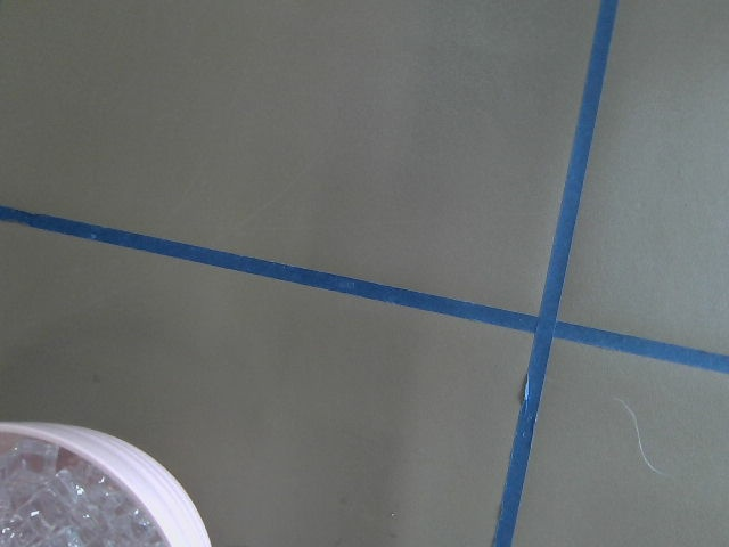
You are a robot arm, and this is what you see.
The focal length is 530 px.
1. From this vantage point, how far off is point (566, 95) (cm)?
I'd estimate 31.9 centimeters.
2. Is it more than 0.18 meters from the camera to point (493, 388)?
yep
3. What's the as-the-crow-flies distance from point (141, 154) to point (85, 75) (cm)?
approx 6.8 centimeters
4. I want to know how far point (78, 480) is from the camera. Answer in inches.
Looks like 11.4 inches.
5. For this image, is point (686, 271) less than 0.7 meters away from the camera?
yep
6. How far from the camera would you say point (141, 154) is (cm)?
It's 34.1 centimeters away.
